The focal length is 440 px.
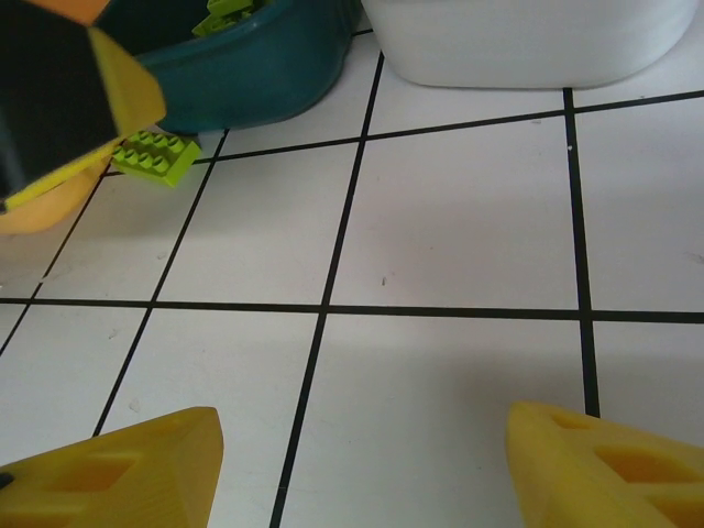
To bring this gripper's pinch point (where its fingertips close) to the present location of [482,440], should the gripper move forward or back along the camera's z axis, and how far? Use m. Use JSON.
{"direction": "forward", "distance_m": 0.047}

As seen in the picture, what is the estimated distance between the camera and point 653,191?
0.531 feet

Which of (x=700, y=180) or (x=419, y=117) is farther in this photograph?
(x=419, y=117)

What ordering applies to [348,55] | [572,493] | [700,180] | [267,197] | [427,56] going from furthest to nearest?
1. [348,55]
2. [267,197]
3. [427,56]
4. [700,180]
5. [572,493]

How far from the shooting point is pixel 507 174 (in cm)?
18.9

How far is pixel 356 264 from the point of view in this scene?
0.631ft

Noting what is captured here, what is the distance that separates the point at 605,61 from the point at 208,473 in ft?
0.679

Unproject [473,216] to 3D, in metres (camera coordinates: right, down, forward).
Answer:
(0.052, -0.022, 0.184)

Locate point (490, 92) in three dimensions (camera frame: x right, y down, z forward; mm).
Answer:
(69, -88, 217)

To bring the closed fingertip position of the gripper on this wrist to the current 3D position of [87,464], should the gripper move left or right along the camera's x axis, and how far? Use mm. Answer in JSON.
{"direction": "left", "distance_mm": 45}

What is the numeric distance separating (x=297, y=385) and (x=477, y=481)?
0.244 feet

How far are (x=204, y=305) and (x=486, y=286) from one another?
0.434 ft

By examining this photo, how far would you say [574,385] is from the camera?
0.138 meters

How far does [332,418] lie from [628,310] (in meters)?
0.109

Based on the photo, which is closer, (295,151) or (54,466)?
(54,466)

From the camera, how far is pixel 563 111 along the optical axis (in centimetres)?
19.5

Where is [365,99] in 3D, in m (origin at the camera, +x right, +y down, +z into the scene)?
(0.008, -0.097, 0.248)

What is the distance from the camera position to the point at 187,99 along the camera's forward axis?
249mm

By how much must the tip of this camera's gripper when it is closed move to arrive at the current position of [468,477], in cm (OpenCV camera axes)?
(3.5, 3.1, 4.3)

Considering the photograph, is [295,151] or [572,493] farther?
[295,151]

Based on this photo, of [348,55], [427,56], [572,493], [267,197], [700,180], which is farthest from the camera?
[348,55]

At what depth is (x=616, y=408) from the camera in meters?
0.131

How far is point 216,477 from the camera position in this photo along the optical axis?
91 mm

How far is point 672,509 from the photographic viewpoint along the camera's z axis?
56 millimetres

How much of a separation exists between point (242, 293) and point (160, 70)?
129mm

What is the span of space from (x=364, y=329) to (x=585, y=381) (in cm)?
8.0

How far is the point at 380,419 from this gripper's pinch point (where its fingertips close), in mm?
65
